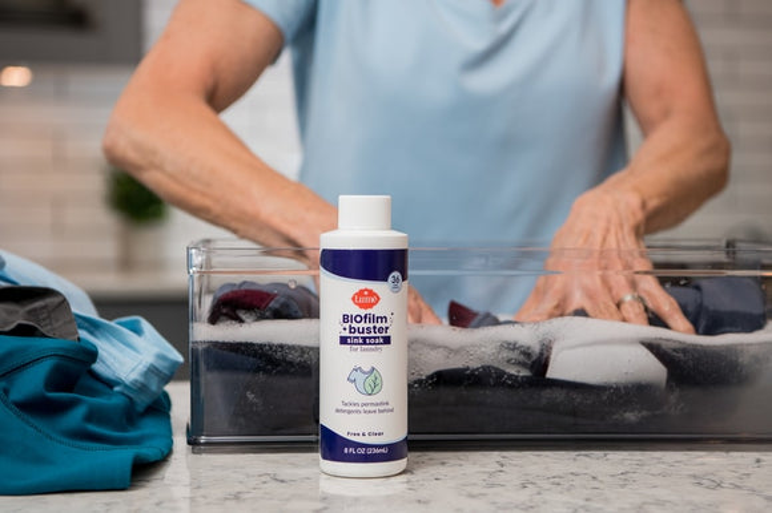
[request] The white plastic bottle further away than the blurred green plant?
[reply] no
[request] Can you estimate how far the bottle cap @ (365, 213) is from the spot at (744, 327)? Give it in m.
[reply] 0.255
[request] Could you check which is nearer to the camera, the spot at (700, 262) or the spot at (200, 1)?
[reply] spot at (700, 262)
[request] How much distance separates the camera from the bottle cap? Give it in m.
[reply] 0.857
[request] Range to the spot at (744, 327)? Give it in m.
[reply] 0.948
